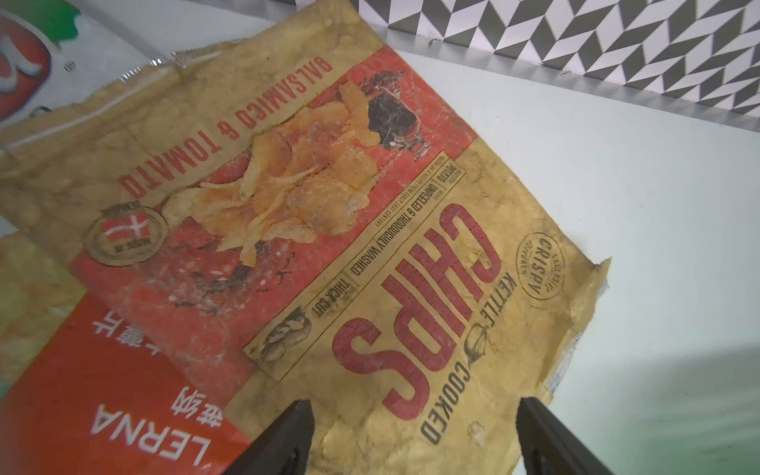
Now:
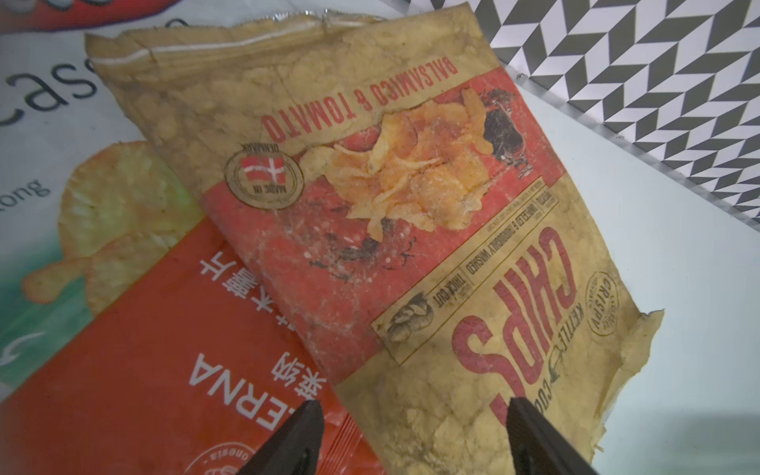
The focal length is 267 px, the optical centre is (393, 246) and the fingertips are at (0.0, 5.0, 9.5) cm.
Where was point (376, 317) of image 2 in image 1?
[249, 342]
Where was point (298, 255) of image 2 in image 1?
[163, 301]
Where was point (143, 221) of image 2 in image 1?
[38, 299]
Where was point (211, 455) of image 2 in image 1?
out of view
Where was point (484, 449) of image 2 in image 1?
[379, 445]
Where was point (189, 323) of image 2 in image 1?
[91, 380]
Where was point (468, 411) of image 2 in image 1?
[358, 412]
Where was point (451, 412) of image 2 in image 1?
[339, 416]
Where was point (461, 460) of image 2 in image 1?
[354, 461]
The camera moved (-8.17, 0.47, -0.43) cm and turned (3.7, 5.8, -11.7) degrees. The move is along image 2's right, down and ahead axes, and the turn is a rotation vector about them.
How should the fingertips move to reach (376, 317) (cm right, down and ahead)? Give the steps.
In image 1: (249, 342)
Lens distortion: small
With the camera's turn undone = (249, 342) rotated by (-3.7, -5.8, 11.7) degrees = (188, 332)
Disparity in x = 188 - 376 = -188 px
Pixels from centre = 188 - 393 = -205 px
Depth = (focal length * move right - pixels from centre * move ahead) / disparity = (267 * (-8.17) - (-205) * (-0.43)) / (-188) = (-2181.39 - 88.15) / (-188) = -2269.54 / (-188) = 12.1 cm
Right of the camera: about -0.8 cm
Down from the camera: about 3.0 cm
Offset = (right, down, depth) - fingertips = (-0.8, 3.0, 12.1) - (0.0, 5.0, 9.5) = (-0.8, -2.0, 2.6) cm
Would the fingertips close on that exact spot? no
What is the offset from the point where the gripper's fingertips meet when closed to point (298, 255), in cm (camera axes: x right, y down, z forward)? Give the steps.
In image 1: (163, 301)
Lens distortion: small
With the camera's turn undone = (163, 301) rotated by (-3.7, -5.8, 11.7) degrees = (99, 269)
Disparity in x = 99 - 298 = -199 px
Pixels from centre = 99 - 393 = -294 px
Depth = (focal length * move right - pixels from centre * move ahead) / disparity = (267 * (-8.17) - (-294) * (-0.43)) / (-199) = (-2181.39 - 126.42) / (-199) = -2307.81 / (-199) = 11.6 cm
Right of the camera = (x - centre x) * depth / focal length = (298 - 393) * 11.6 / 267 = -4.1 cm
Down from the camera = (y - centre y) * depth / focal length = (255 - 246) * 11.6 / 267 = 0.4 cm
Offset = (right, down, depth) - fingertips = (-4.1, 0.4, 11.6) - (0.0, 5.0, 9.5) = (-4.1, -4.6, 2.1) cm
Would the fingertips close on that exact spot? no
